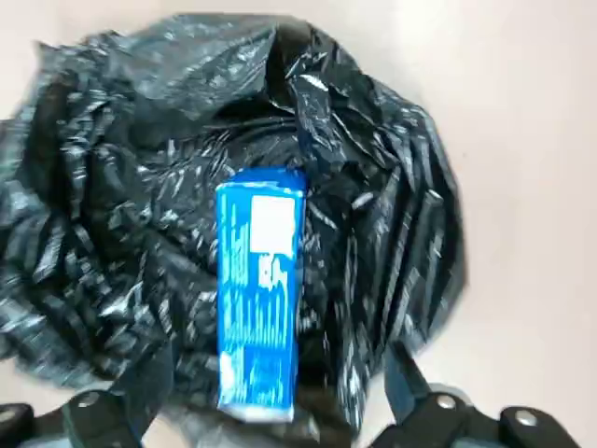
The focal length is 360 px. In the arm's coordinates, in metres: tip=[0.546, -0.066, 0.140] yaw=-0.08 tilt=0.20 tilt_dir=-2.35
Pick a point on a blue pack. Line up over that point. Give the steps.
Blue pack: at (263, 290)
Spot straight below the gripper: (313, 249)
Error right in the image ≈ -0.028 m
Error up in the image ≈ -0.014 m
Image right, in the arm's axes = (cos(yaw), sin(yaw)) = (cos(-0.08), sin(-0.08)) = (0.997, -0.080)
Image up, in the arm's axes = (-sin(yaw), cos(yaw)) = (0.080, 0.997)
Move = error right × image right + error up × image up = -0.028 × (0.997, -0.080) + (-0.014) × (0.080, 0.997) = (-0.029, -0.012) m
New position = tip + move = (0.546, -0.066) + (-0.029, -0.012) = (0.517, -0.078) m
Distance to move = √((-0.029)² + (-0.012)²) = 0.031 m
Lined up to begin with (within 0.02 m)? 0.031 ≥ 0.02, so no
